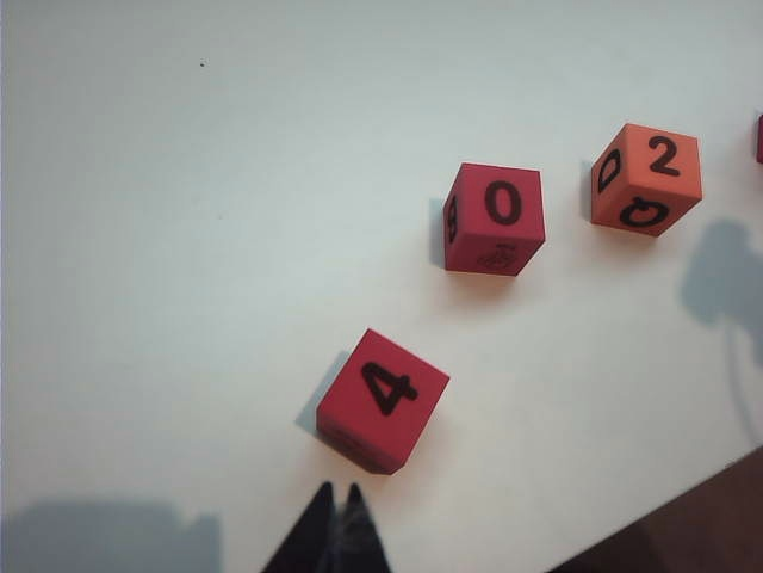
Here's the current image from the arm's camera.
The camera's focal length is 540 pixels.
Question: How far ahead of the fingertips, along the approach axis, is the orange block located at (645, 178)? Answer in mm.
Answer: 277mm

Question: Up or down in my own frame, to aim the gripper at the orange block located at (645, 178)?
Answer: down

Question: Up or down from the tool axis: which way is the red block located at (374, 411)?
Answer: down

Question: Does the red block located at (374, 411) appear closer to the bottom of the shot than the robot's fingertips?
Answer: no

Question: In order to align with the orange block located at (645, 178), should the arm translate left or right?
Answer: right

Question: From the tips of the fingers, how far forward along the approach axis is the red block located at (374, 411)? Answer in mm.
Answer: 139mm

